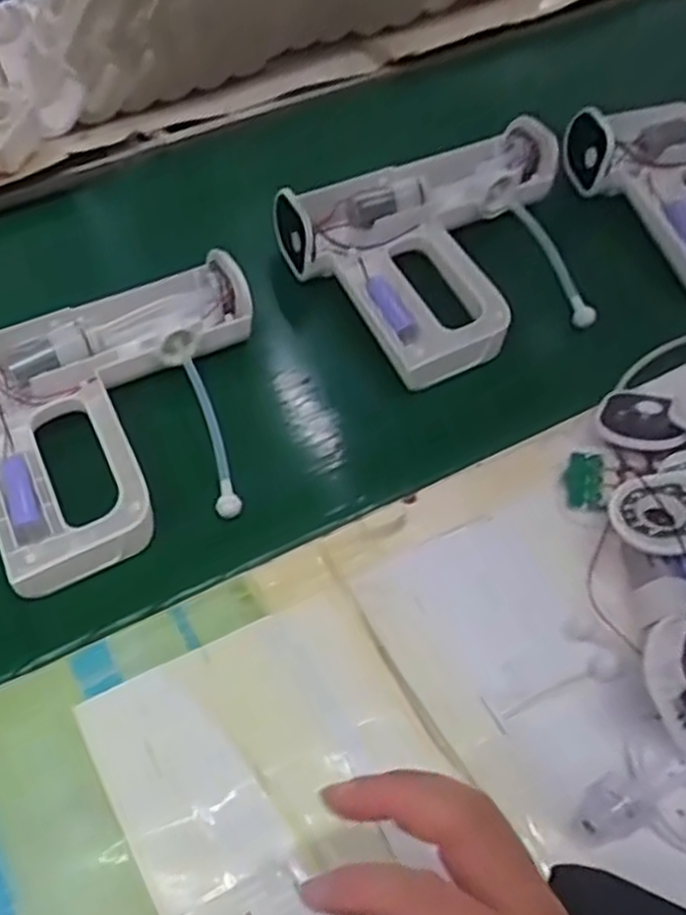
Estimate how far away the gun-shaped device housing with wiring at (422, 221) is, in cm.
53.5
